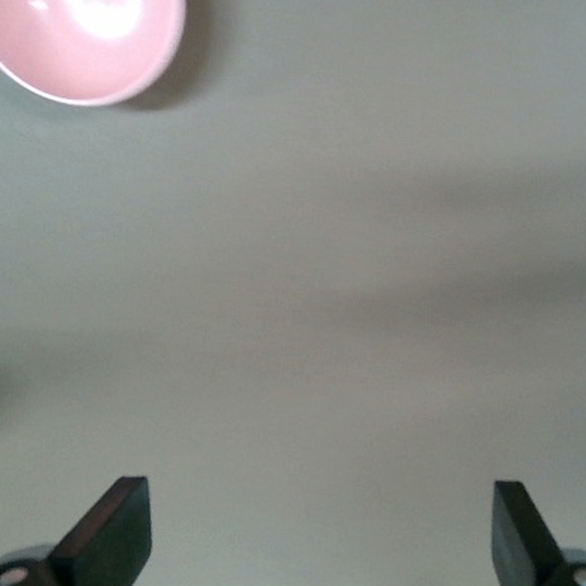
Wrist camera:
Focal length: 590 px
Does the pink bowl at column 70, row 2 appear on the left or right relative to the tool tip?
left

Estimate the distance between the camera and the pink bowl at column 70, row 2. Answer in meters. Round it.
0.41

